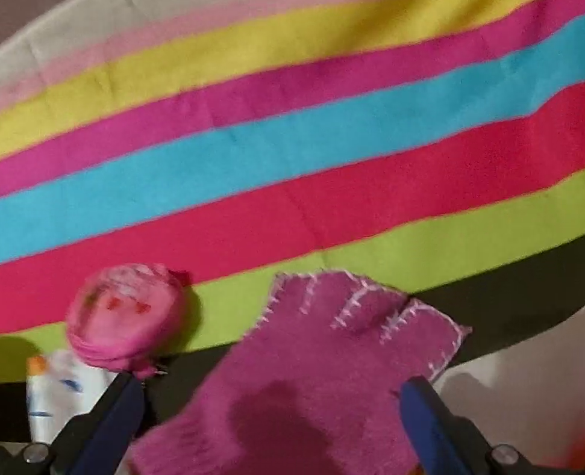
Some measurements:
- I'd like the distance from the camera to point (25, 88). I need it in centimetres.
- 25.9 centimetres
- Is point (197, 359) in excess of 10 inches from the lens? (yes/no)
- no
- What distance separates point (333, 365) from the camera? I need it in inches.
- 5.7 inches
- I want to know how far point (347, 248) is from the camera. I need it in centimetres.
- 20.9 centimetres
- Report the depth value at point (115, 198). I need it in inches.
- 10.6 inches
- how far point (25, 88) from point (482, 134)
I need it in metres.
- 0.388 metres
